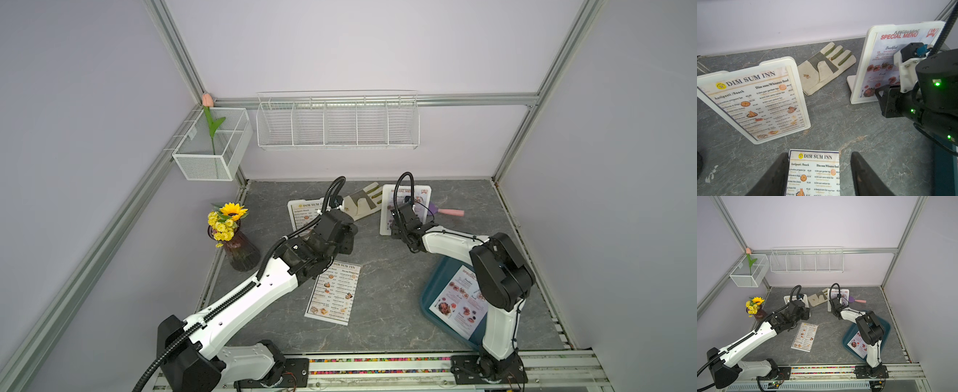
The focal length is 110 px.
The DIM SUM INN holder at pixel (x=799, y=91) is positioned to the gripper's left.
The SPECIAL MENU holder at pixel (x=863, y=67) is positioned to the gripper's right.
To be level with the DIM SUM INN holder at pixel (x=799, y=91), the gripper must still advance 150 mm.
